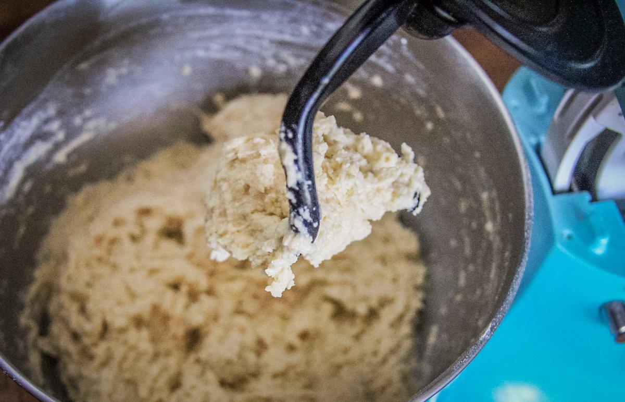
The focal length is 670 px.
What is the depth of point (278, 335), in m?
0.311
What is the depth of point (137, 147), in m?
0.351
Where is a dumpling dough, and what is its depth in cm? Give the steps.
Pixel: (339, 194)
Edge pixels: (208, 220), (420, 168)
Size in pixels = sqrt((420 - 208)^2 + (220 - 168)^2) = 218 px
Actual size: about 8.0 cm
Distance = focal length * actual size / size in pixels = 670 * 8.0 / 218 = 24.6 cm
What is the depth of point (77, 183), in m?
0.340
